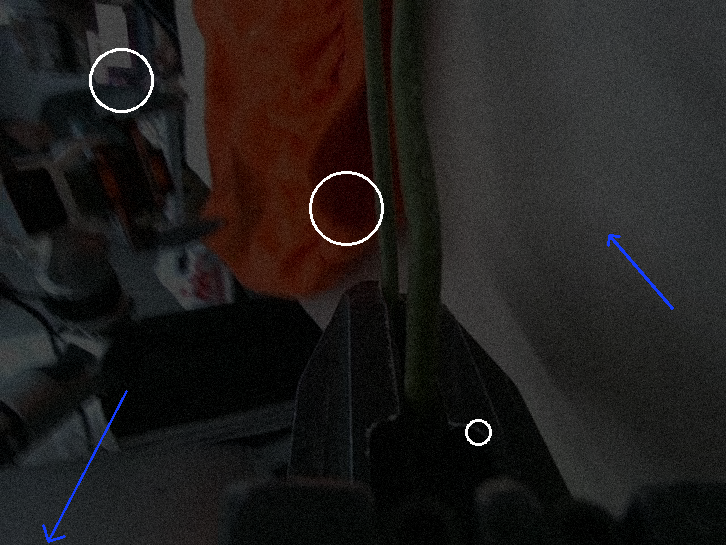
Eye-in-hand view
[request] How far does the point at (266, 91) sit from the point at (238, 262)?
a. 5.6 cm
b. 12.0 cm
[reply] b. 12.0 cm
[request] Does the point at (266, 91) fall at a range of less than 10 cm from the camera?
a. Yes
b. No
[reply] b. No
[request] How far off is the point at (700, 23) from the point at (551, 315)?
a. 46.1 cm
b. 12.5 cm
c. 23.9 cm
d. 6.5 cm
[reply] d. 6.5 cm
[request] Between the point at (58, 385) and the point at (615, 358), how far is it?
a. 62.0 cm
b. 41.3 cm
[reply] b. 41.3 cm
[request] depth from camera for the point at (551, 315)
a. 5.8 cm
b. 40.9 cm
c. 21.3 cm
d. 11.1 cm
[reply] d. 11.1 cm
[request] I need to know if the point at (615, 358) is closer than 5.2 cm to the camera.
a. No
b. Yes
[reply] a. No
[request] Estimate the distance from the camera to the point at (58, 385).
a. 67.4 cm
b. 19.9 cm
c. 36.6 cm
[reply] c. 36.6 cm
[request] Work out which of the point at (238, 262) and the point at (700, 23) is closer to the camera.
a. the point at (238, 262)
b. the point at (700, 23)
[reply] b. the point at (700, 23)
